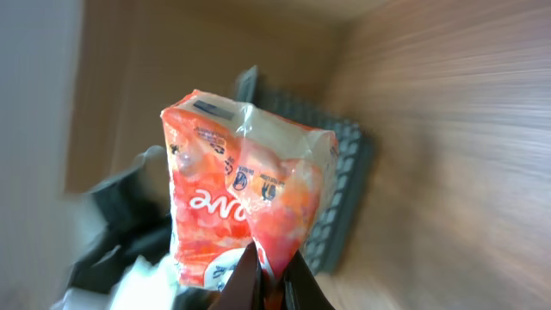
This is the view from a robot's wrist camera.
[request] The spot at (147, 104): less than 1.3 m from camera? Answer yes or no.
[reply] yes
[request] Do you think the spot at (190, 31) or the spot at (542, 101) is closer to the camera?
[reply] the spot at (542, 101)
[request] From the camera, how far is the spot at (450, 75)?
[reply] The spot at (450, 75) sits about 0.42 m away.
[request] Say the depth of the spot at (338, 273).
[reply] Somewhere near 0.58 m.
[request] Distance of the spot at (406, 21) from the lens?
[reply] Maybe 0.56 m.
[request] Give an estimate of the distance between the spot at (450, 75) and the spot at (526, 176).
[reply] Around 0.19 m.
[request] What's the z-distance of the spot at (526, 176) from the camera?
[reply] Somewhere near 0.29 m.
